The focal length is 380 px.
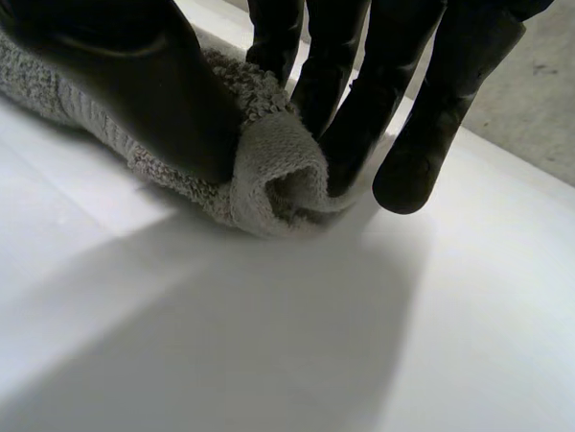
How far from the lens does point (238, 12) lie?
604 millimetres

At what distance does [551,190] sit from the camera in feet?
1.456

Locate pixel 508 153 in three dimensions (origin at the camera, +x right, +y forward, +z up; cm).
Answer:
(30.4, 51.8, 8.7)

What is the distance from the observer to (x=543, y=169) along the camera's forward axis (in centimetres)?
51.7

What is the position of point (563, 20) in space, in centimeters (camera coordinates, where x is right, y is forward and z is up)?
(33.7, 45.8, 23.8)

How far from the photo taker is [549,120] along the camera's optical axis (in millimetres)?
496

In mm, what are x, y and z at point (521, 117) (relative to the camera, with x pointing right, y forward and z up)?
(318, 510, 133)

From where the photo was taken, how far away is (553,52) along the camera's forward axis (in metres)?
0.472

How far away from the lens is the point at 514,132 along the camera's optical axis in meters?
0.520

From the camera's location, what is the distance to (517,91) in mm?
503

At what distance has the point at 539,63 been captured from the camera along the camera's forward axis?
48.2 cm

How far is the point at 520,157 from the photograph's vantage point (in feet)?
1.722
